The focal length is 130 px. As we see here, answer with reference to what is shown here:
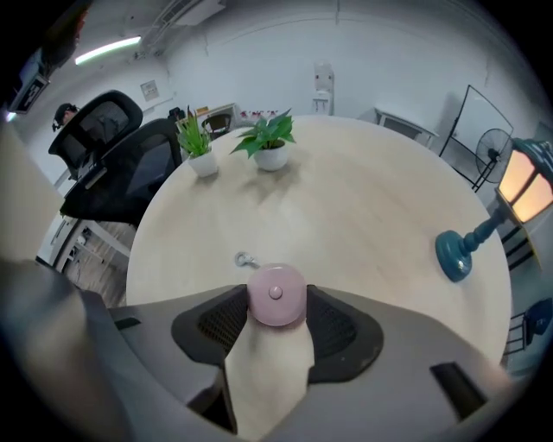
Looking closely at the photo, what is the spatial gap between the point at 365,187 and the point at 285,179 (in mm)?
137

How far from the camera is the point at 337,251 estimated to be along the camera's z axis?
0.136 meters

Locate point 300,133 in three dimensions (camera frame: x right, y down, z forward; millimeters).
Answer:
(70, -284, 364)

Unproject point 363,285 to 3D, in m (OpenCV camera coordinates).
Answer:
(0.086, 0.063, 0.111)

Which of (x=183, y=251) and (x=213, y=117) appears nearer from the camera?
(x=183, y=251)

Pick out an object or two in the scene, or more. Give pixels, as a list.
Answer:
- pink tape measure (275, 306)

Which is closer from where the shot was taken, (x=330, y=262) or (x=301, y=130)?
(x=330, y=262)

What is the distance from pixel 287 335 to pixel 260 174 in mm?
241

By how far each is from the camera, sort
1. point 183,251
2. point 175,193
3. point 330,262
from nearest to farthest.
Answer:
point 330,262 < point 183,251 < point 175,193

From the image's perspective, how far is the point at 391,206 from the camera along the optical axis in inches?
6.50

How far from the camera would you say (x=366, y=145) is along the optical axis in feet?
0.974

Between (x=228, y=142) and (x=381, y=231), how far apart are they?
1.583 ft

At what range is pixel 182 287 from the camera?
4.92 inches

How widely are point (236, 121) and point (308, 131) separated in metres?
3.085

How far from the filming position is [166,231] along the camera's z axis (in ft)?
0.580

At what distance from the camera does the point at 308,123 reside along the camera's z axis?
43.3 cm

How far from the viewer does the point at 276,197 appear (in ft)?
0.640

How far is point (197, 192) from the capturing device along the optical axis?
227mm
